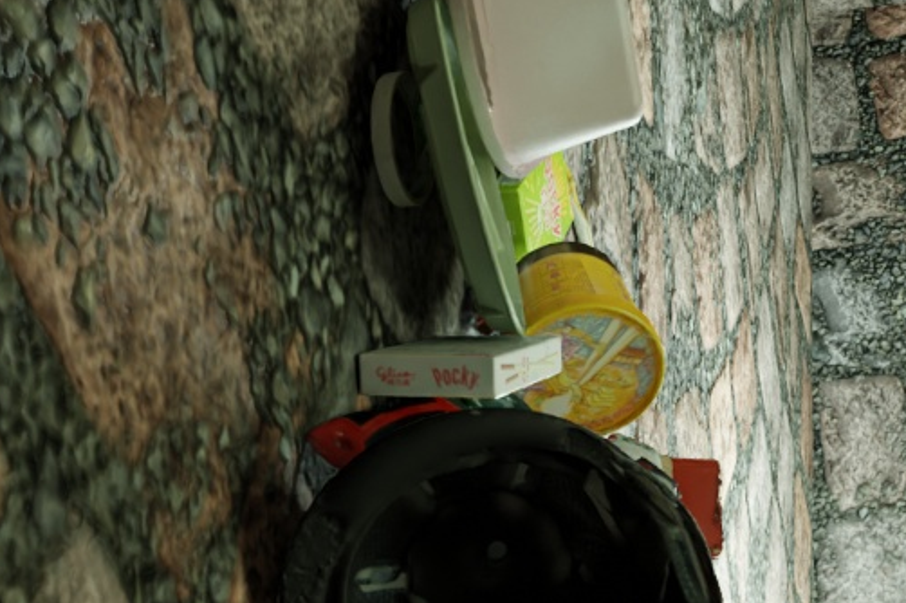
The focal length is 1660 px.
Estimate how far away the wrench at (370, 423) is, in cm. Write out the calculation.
Opposite edges: (326, 463), (510, 400)
Actual size parallel to the image plane ≈ 11.9 cm
Size in pixels = sqrt((510 - 326)^2 + (463 - 400)^2) = 194 px
Distance = focal length * actual size / size in pixels = 1660 * 11.9 / 194 = 101.8 cm
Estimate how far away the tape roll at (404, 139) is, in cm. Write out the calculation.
Opposite edges: (386, 73), (410, 209)
Actual size parallel to the image plane ≈ 8.7 cm
Size in pixels = sqrt((410 - 386)^2 + (209 - 73)^2) = 138 px
Distance = focal length * actual size / size in pixels = 1660 * 8.7 / 138 = 104.7 cm
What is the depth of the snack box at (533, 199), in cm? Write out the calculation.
Opposite edges: (541, 163), (559, 242)
Actual size parallel to the image plane ≈ 6.5 cm
Size in pixels = sqrt((559 - 541)^2 + (242 - 163)^2) = 81 px
Distance = focal length * actual size / size in pixels = 1660 * 6.5 / 81 = 133.2 cm
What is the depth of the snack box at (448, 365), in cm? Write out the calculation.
Opposite edges: (357, 366), (563, 366)
Actual size parallel to the image plane ≈ 12.9 cm
Size in pixels = 563 - 357 = 206 px
Distance = focal length * actual size / size in pixels = 1660 * 12.9 / 206 = 104.0 cm
